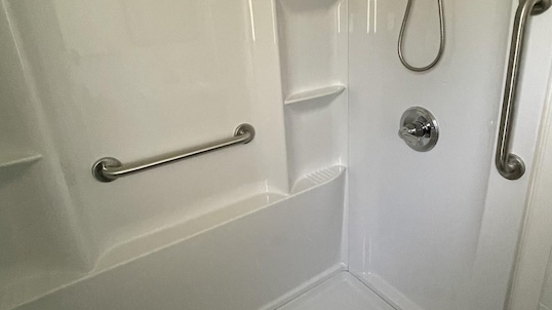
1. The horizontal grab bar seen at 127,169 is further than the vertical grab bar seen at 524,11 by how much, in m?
0.25 meters
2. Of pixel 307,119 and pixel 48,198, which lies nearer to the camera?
pixel 48,198
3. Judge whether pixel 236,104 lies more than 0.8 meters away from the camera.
yes
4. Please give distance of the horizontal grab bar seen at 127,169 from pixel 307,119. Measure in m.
0.67 meters
